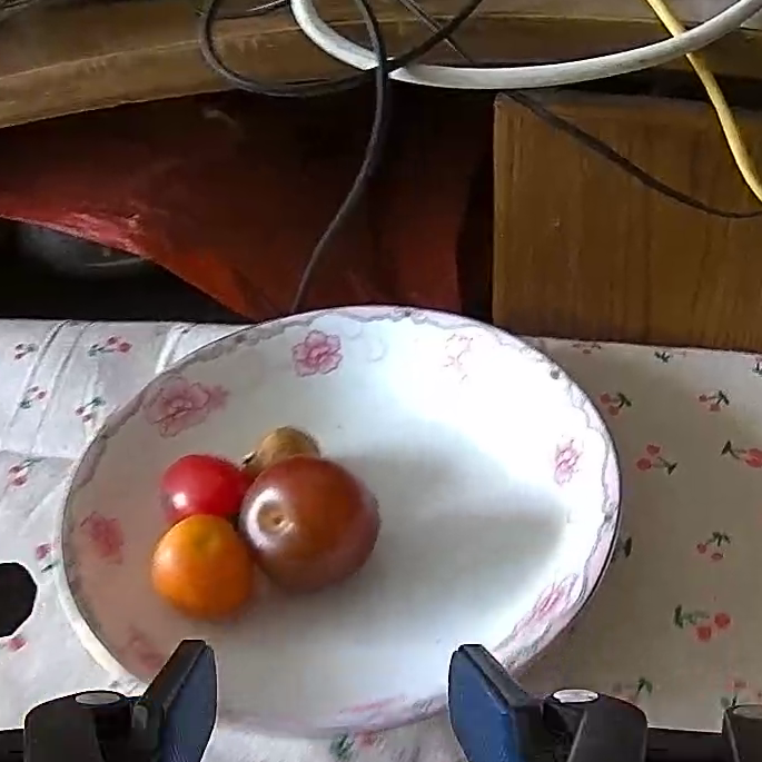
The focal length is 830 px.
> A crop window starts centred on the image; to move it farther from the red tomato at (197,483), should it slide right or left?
right
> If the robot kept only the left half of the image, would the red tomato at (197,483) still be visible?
yes
